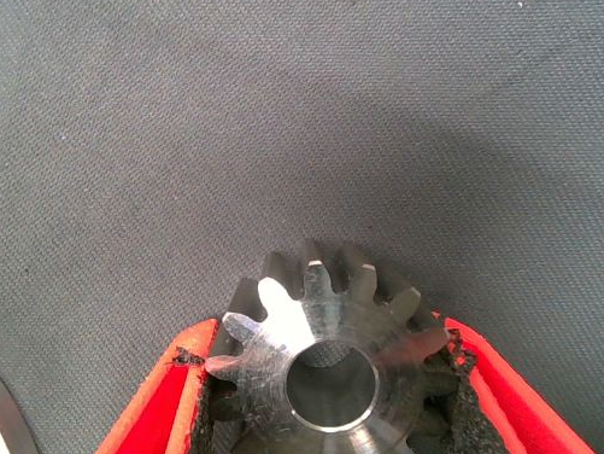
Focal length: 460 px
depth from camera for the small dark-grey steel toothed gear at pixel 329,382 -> 0.085 meters
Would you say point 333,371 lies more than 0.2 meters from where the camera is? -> no
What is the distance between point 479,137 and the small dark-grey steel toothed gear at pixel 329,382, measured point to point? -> 0.059 meters
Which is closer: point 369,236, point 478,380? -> point 478,380
